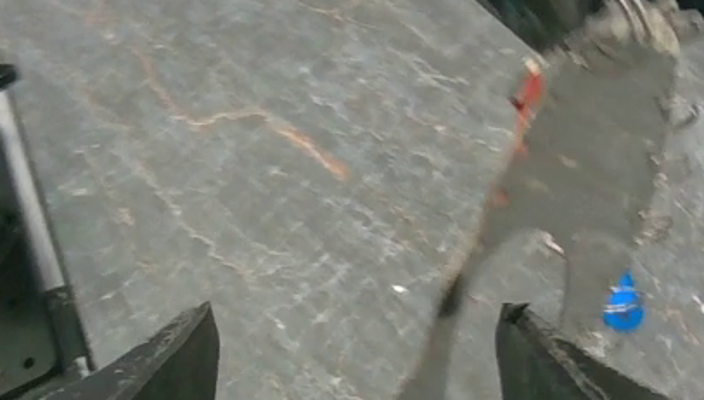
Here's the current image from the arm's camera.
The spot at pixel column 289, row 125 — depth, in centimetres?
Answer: Around 46.2 cm.
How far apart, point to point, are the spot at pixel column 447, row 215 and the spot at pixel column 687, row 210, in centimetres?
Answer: Roughly 12.7 cm in a straight line.
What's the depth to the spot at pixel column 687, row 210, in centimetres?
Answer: Looks like 39.3 cm.
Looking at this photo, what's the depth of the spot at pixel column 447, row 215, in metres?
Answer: The spot at pixel column 447, row 215 sits about 0.412 m away.
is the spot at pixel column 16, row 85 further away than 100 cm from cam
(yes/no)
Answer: no
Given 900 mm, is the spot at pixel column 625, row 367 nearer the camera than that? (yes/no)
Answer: yes
